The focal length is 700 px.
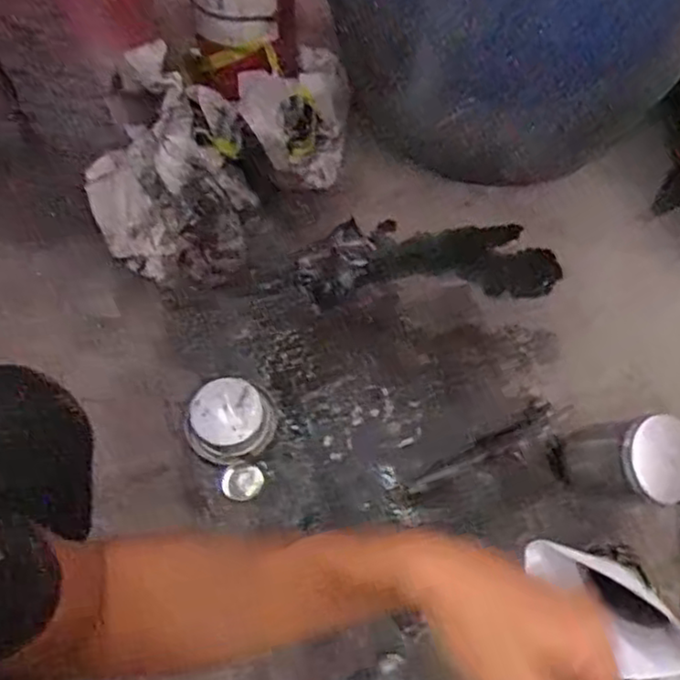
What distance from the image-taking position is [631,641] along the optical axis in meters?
0.534

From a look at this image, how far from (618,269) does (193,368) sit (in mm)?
546

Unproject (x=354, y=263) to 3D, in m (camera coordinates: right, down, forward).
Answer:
(0.018, -0.097, 0.890)

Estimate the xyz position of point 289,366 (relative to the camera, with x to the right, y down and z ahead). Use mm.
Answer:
(-62, 32, 863)

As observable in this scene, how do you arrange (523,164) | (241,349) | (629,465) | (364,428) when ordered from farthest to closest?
(523,164) > (241,349) > (364,428) > (629,465)

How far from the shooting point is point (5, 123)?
1.037 metres

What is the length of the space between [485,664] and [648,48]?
765 mm

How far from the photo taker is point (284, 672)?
2.220ft

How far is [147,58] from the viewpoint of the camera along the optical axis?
0.872 metres

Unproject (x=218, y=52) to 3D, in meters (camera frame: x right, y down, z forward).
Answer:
(-0.174, -0.414, 1.010)

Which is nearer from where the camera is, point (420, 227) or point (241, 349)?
point (241, 349)

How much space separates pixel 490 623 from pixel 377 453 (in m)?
0.454

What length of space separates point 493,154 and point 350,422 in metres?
0.424

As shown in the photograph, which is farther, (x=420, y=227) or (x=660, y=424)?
(x=420, y=227)

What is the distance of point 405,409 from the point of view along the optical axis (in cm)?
81.0

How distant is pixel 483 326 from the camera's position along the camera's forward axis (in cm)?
86.0

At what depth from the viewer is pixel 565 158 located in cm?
96.3

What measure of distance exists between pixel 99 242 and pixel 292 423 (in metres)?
0.352

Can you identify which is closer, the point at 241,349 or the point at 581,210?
the point at 241,349

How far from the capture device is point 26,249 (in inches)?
36.12

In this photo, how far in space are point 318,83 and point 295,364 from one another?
467 millimetres

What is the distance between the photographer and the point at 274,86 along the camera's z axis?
3.300 ft

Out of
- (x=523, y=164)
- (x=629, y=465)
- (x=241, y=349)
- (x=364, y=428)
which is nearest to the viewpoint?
(x=629, y=465)
